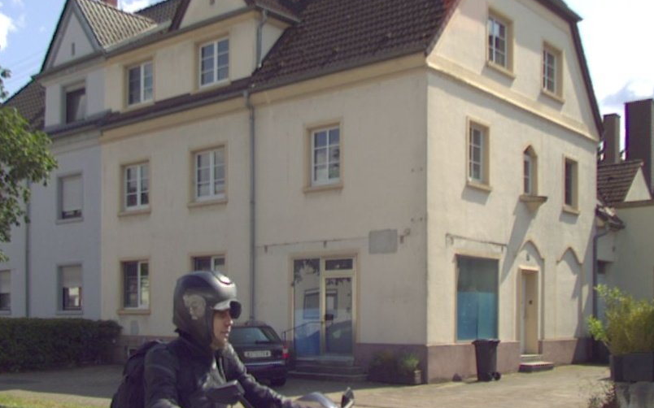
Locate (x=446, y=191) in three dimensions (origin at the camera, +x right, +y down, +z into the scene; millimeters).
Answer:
(2717, -253, 19148)

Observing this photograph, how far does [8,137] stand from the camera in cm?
1730

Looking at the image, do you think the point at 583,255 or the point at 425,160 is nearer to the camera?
the point at 425,160

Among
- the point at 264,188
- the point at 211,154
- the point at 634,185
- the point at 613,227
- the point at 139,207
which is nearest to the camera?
the point at 264,188

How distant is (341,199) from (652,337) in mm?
8992

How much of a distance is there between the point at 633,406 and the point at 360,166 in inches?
360

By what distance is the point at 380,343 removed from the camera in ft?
61.5

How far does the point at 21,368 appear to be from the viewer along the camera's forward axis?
879 inches

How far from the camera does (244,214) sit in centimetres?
2180

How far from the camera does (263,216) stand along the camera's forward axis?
21.3 meters

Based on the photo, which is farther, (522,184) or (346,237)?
(522,184)

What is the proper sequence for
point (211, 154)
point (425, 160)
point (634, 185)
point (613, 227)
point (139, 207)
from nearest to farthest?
point (425, 160) → point (211, 154) → point (139, 207) → point (613, 227) → point (634, 185)

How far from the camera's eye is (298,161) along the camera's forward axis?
68.3 feet

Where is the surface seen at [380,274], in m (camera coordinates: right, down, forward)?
(1.22, 1.60, 18.95)

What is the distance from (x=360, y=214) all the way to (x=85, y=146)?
11.2 m

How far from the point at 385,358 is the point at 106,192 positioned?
38.6 feet

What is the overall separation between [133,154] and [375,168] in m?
8.99

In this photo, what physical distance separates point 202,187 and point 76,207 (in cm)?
592

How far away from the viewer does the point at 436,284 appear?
18494 millimetres

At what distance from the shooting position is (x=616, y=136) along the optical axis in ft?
135

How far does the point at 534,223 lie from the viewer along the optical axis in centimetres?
2289

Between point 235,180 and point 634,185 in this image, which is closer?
point 235,180

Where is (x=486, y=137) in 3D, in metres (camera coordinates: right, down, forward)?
(3.92, -1.54, 21.03)
